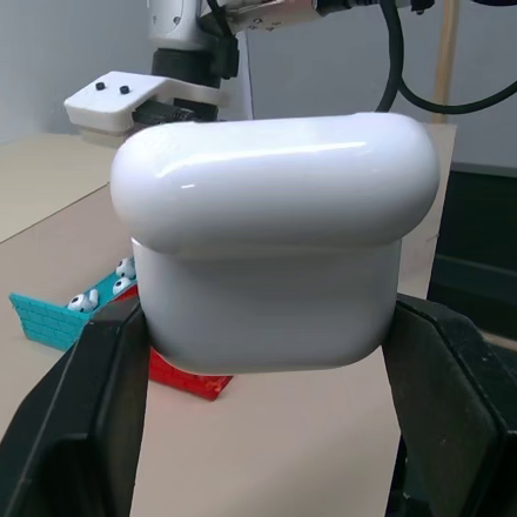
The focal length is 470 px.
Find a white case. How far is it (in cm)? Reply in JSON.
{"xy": [272, 235], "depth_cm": 7.0}
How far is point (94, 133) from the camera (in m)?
0.263
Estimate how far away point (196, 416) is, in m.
0.217
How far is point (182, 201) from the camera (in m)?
0.068
